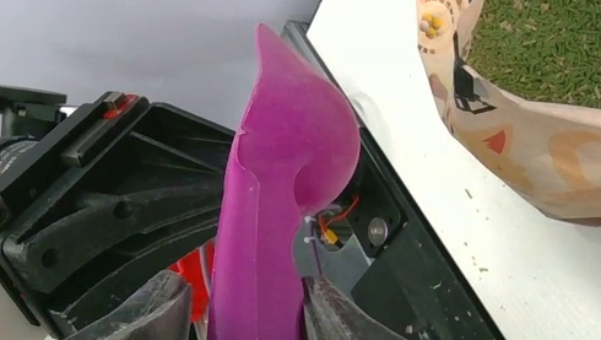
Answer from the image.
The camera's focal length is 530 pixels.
(1) Is the point at column 199, row 219 less than 130 millimetres out from the lens?
Solution: no
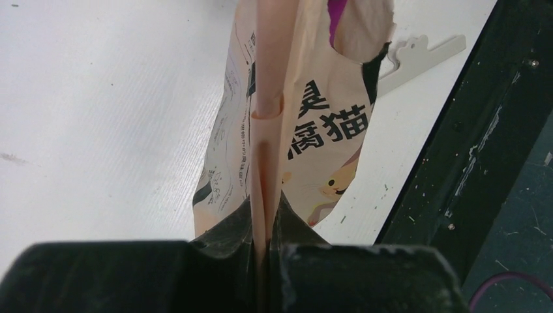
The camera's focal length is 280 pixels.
(2) Is the point at column 178, row 103 less than 200 millimetres out from the lens?
Solution: no
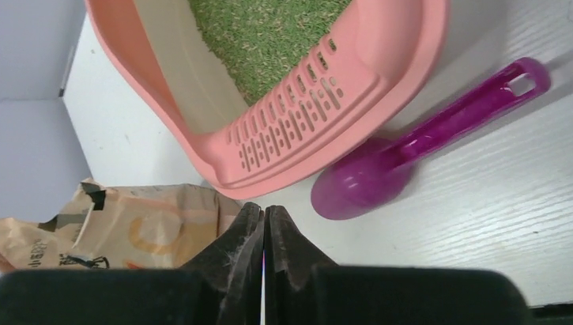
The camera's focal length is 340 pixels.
(3) Is the point at column 204, row 77 less than 630 millimetres out from the lens?
Solution: yes
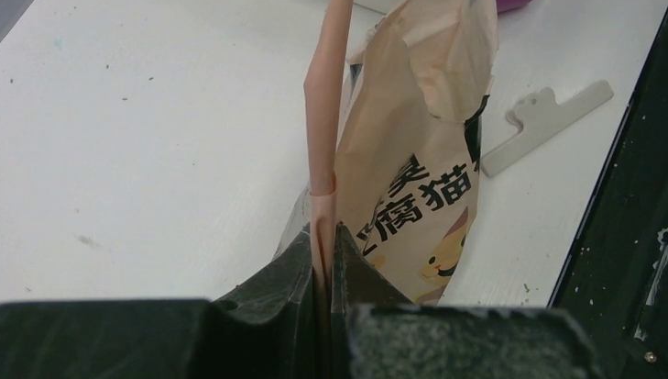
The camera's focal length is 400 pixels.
(4) Is the point at column 261, row 73 less than 200 millimetres out from the lens?
Solution: no
